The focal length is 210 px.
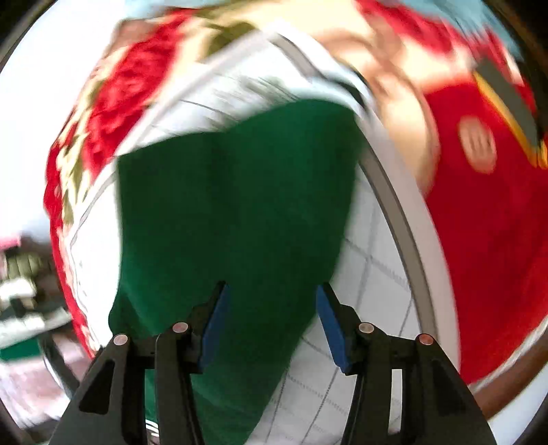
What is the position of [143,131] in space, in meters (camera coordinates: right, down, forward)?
(-0.263, -0.203, 0.333)

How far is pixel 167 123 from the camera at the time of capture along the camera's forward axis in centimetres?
30.7

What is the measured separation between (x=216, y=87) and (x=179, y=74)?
0.15 m

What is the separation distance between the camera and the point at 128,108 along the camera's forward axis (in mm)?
392

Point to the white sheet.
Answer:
(370, 308)

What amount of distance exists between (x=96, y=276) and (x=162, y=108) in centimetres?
48.2

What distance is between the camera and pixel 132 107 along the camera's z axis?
38.7 centimetres

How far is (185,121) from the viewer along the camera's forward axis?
29.0 cm

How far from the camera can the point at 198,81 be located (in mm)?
291

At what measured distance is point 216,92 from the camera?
0.898 ft

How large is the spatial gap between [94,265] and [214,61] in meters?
0.60

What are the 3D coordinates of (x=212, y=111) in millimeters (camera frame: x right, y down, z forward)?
(-91, -181, 270)

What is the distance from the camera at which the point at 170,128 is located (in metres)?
0.30

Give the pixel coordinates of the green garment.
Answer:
(236, 192)

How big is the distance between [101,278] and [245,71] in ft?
1.92

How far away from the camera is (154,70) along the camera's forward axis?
35.8cm
